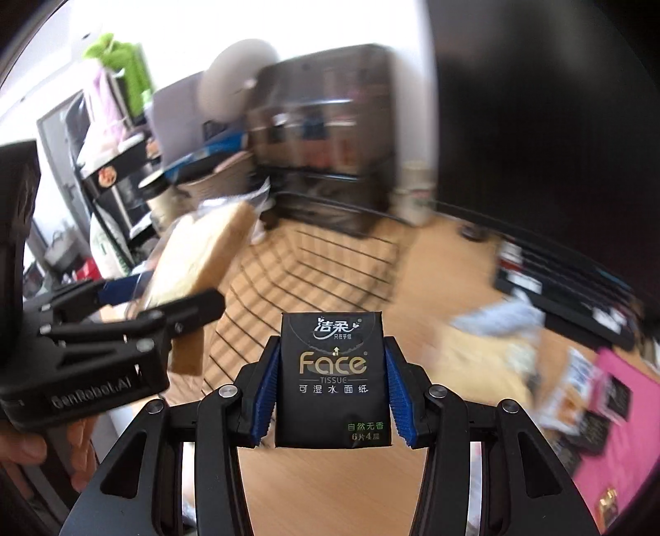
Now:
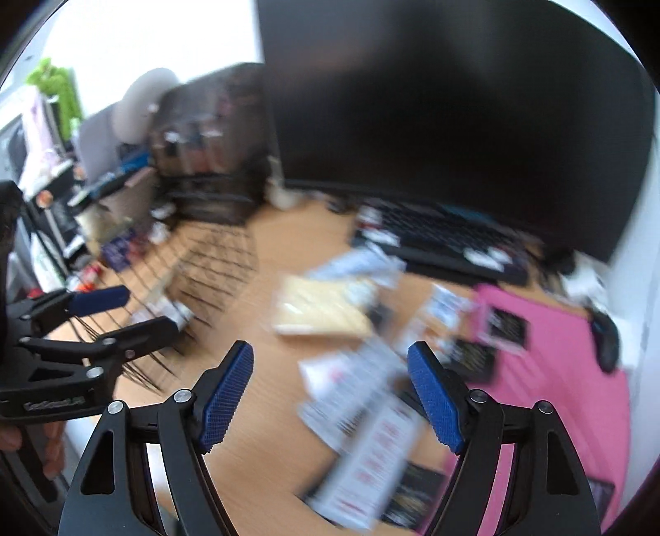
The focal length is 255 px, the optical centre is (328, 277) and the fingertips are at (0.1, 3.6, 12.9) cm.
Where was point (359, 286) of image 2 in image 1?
[519, 349]
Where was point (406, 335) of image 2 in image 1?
[550, 406]
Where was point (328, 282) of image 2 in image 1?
[485, 339]
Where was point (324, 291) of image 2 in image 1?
[482, 350]
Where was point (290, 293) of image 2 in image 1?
[444, 347]
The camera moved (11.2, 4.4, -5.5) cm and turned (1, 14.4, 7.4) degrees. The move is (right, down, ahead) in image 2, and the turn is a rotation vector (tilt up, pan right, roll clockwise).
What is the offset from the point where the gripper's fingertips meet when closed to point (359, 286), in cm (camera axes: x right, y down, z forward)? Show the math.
Match in image 1: (519, 349)
Lens distortion: too large to triangulate
Depth by eye ≈ 29.6 cm
Right of the camera = (x - centre x) × depth / focal length = (359 - 328) × 29.6 / 255 = 3.6 cm
Down from the camera = (y - centre y) × depth / focal length = (286 - 277) × 29.6 / 255 = 1.0 cm
From the fingertips = (right, down, depth) - fingertips = (3.6, 1.0, 29.6) - (0.1, 3.6, 12.9) = (3.5, -2.6, 16.7) cm
Between the fingers? no
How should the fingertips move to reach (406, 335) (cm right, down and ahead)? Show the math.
Match in image 1: (550, 406)
Lens distortion: too large to triangulate
Depth by eye ≈ 27.4 cm
Right of the camera ≈ 8.8 cm
Down from the camera ≈ 6.6 cm
From the fingertips = (right, down, depth) - fingertips = (8.8, 6.6, 27.4) - (0.1, 3.6, 12.9) = (8.7, 3.0, 14.5) cm
Between the fingers? no
